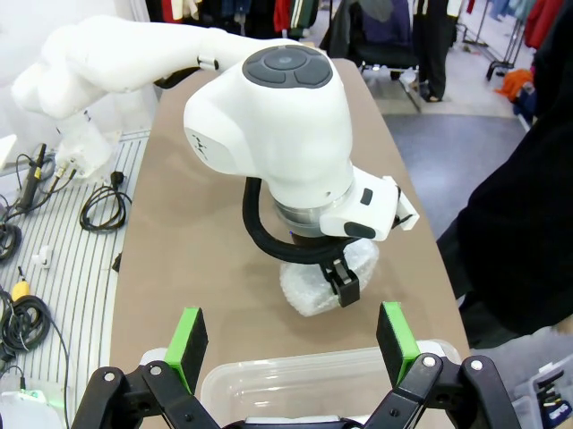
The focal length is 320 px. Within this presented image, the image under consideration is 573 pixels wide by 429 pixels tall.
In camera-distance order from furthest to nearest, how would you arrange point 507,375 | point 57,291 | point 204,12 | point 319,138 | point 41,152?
point 204,12, point 507,375, point 41,152, point 57,291, point 319,138

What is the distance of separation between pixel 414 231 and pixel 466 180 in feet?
5.282

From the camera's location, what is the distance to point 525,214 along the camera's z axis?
0.482 metres

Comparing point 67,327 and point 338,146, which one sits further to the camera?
point 67,327

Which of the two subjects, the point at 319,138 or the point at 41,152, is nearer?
the point at 319,138

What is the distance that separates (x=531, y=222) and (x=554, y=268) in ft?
0.308

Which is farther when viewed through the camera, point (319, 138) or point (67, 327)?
point (67, 327)

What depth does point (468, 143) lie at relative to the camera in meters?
2.087

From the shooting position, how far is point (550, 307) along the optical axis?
47.1 centimetres

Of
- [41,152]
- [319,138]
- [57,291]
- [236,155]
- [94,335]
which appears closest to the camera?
[319,138]

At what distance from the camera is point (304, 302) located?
44.1 cm

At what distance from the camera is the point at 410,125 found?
7.095 ft

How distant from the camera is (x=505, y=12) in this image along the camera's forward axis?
2071 mm

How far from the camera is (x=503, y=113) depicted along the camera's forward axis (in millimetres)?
2316

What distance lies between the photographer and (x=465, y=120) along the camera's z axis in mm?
2238

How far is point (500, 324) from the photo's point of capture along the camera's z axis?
0.618 meters

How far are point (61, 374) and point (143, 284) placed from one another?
337 millimetres

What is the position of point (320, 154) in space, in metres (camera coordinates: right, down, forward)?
(0.026, -0.054, 0.255)

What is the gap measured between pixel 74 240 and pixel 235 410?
639mm

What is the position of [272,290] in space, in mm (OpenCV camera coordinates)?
(-24, 114, 531)

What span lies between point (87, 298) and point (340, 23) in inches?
88.19

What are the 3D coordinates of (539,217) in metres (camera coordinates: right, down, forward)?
(0.437, -0.007, 0.447)

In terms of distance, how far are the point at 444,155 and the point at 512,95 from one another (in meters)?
1.274
